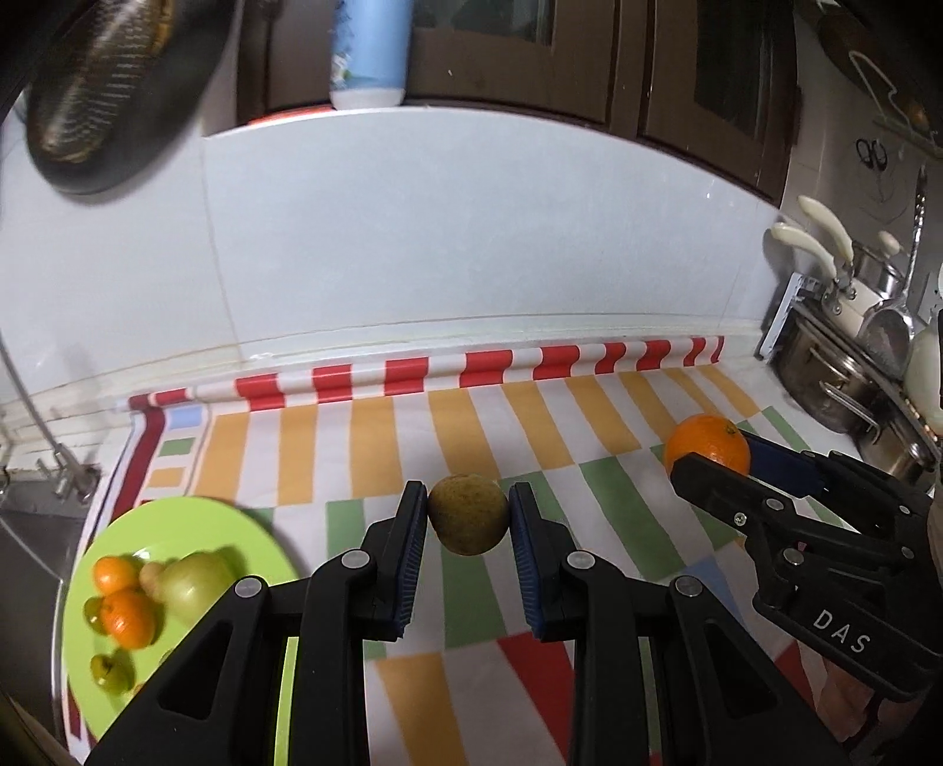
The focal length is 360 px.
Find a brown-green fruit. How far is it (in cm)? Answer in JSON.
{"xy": [470, 517], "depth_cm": 10.8}
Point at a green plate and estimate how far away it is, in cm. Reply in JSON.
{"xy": [171, 528], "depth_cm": 18.3}
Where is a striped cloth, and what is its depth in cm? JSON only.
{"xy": [466, 690], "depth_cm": 15.0}
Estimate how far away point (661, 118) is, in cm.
27.6
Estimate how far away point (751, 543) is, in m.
0.08
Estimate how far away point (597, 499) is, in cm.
25.7
